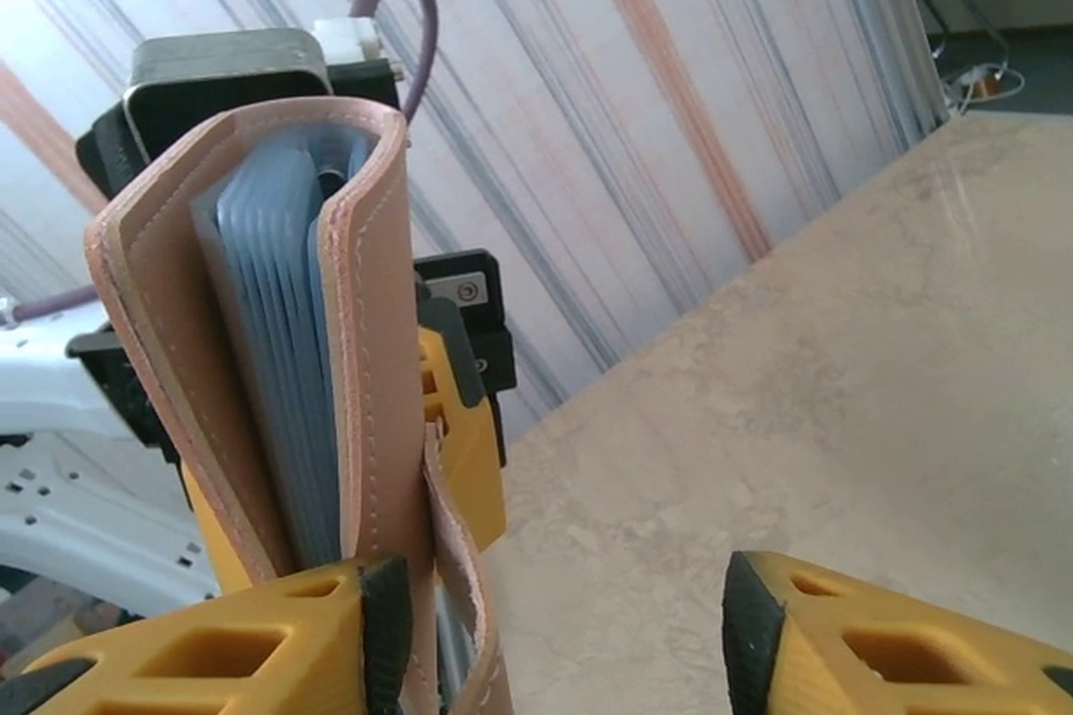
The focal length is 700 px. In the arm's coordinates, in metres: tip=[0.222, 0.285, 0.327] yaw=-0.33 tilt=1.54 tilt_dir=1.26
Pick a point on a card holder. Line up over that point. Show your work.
Card holder: pixel (265, 303)
Where the gripper would land: (564, 584)
Gap right in the picture ≈ -0.008 m
Gap up in the picture ≈ 0.002 m
Picture right, in the arm's axes = (cos(yaw), sin(yaw)) = (cos(-0.33), sin(-0.33)) = (0.946, -0.324)
Picture up, in the arm's axes = (-sin(yaw), cos(yaw)) = (0.324, 0.946)
Move = gap right × picture right + gap up × picture up = -0.008 × (0.946, -0.324) + 0.002 × (0.324, 0.946) = (-0.007, 0.004) m
Goal = tip + move = (0.222, 0.285) + (-0.007, 0.004) = (0.215, 0.289) m
Length of the move = √((-0.007)² + 0.004²) = 0.008 m
Lined up before moving (within 0.02 m)? 0.008 < 0.02, so yes
